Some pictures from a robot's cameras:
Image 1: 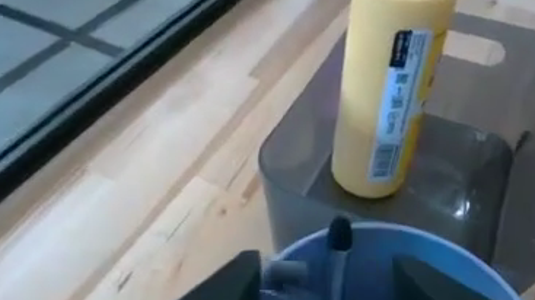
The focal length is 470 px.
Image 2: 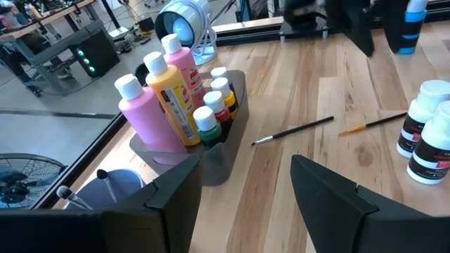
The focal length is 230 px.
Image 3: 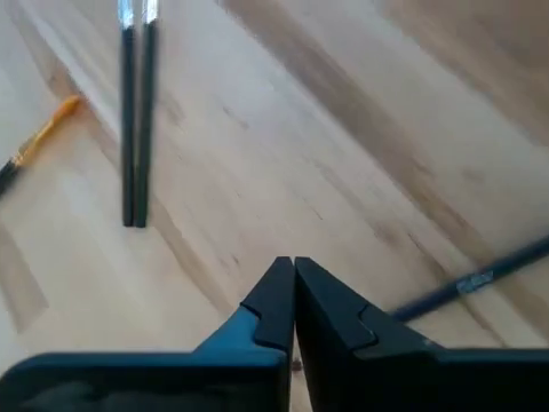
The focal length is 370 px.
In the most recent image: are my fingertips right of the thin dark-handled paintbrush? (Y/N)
Y
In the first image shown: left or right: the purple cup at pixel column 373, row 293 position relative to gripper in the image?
right
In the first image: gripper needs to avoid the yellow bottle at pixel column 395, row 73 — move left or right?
left
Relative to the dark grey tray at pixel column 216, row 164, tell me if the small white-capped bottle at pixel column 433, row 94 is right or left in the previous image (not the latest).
right
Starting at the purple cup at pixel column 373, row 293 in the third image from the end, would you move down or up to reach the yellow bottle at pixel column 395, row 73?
up
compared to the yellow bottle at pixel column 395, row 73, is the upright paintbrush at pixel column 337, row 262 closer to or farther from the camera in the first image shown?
closer
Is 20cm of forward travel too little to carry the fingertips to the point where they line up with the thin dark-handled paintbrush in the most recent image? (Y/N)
N
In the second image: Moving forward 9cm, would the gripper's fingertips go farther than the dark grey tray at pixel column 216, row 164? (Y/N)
N
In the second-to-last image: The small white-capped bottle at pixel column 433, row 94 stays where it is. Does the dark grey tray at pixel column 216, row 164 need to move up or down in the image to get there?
up
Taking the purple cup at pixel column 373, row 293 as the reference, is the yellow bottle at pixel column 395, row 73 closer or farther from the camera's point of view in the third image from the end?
farther
